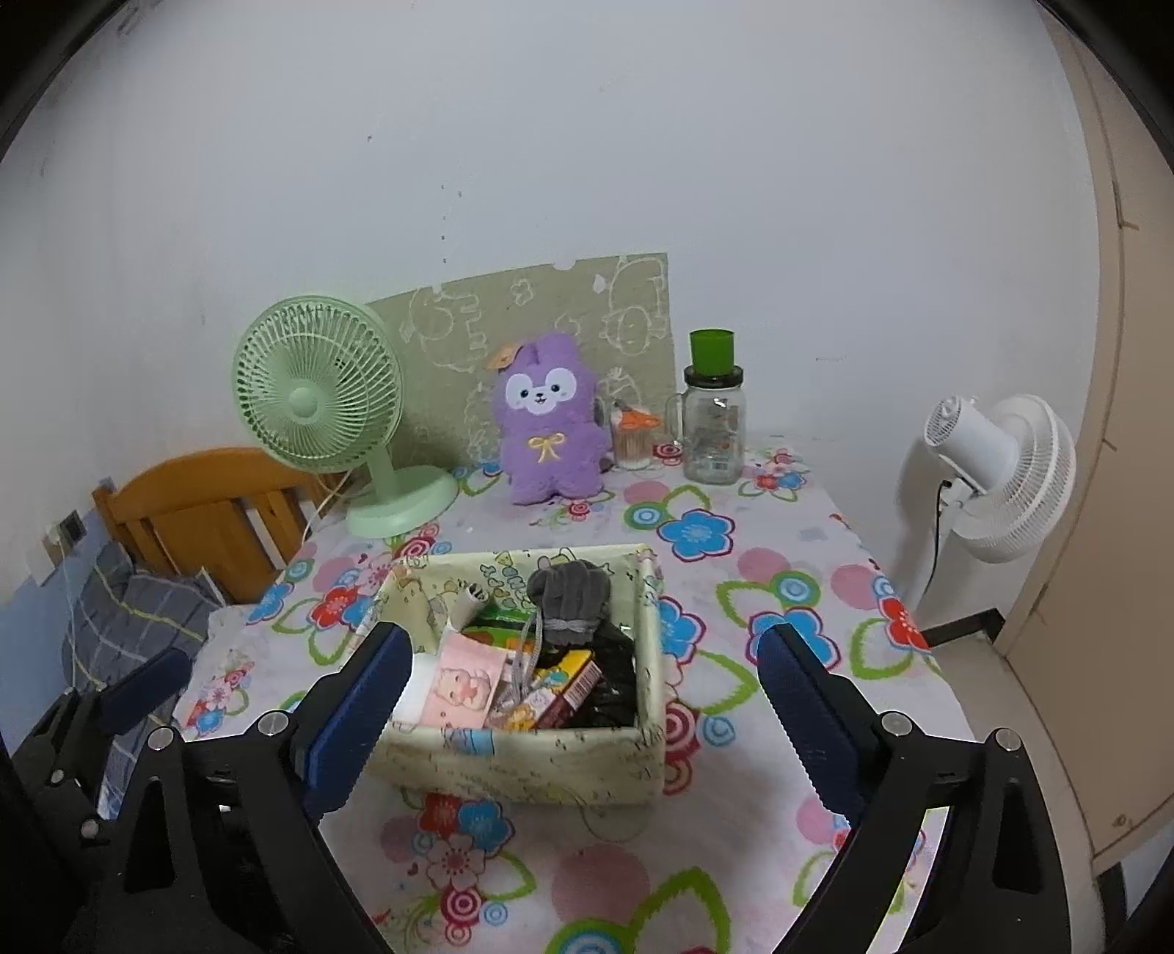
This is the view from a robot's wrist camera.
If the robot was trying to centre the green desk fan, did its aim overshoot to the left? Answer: no
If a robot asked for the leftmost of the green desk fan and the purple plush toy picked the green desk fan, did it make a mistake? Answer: no
